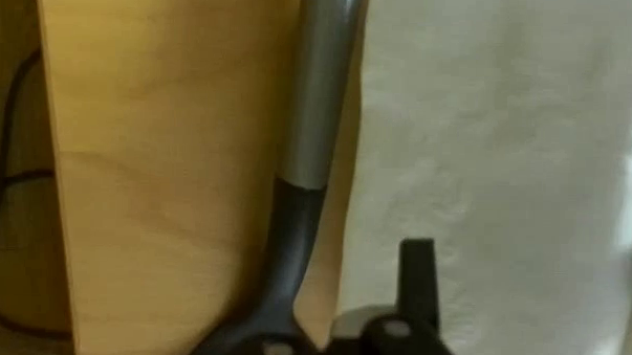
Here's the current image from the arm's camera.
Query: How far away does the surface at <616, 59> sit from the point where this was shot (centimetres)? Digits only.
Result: 15.5
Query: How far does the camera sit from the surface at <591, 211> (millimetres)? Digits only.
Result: 164
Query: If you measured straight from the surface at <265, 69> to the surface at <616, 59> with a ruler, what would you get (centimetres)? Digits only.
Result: 16.1
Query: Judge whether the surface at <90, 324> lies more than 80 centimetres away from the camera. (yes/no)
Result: No
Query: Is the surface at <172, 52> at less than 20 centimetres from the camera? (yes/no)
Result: No
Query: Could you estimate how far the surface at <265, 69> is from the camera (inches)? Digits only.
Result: 11.5
